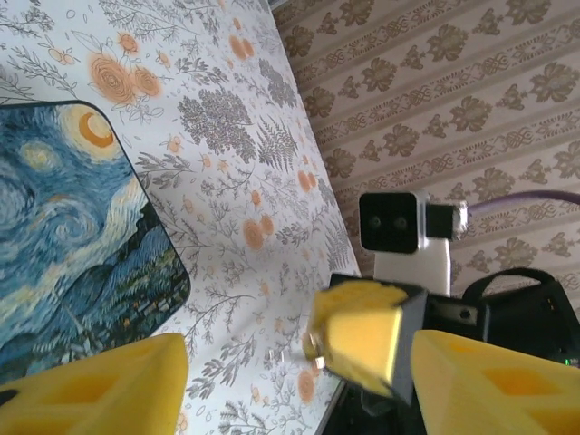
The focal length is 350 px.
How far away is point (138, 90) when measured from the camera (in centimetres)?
33.4

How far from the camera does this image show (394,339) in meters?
0.164

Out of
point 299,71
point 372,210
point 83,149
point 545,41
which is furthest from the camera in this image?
point 299,71

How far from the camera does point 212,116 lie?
43.2cm

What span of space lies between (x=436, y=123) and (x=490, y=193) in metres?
0.170

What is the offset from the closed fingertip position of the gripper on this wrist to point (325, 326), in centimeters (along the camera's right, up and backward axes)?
(1.3, -1.5, -6.7)

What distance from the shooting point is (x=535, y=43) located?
0.606 m

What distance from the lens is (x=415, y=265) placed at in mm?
233

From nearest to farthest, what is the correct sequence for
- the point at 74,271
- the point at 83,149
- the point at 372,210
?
the point at 74,271
the point at 83,149
the point at 372,210

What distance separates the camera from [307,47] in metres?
0.767

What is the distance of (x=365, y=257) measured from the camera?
78.2 cm

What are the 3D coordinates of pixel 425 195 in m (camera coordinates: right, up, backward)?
(0.086, 0.015, -0.228)

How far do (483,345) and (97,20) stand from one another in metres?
0.381

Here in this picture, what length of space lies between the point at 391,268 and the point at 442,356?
17.0 cm

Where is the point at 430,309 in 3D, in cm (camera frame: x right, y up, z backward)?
(8.4, -5.6, -21.7)

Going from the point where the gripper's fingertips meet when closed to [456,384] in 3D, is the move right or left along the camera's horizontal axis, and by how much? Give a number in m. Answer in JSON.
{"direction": "right", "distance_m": 0.031}

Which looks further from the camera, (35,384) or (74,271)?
(74,271)

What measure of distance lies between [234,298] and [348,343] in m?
0.230

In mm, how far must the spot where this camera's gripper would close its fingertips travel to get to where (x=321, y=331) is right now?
71

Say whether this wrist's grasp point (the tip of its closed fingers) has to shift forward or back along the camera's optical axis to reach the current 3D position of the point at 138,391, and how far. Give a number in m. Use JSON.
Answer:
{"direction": "back", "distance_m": 0.026}

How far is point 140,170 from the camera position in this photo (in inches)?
12.13

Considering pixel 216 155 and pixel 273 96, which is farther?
pixel 273 96

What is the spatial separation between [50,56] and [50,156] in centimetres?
15.1

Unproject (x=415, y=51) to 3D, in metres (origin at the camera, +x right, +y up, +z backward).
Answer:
(0.239, 0.325, -0.683)

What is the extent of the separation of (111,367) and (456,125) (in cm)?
73.0

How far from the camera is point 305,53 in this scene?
0.771 metres

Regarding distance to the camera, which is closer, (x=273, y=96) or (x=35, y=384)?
(x=35, y=384)
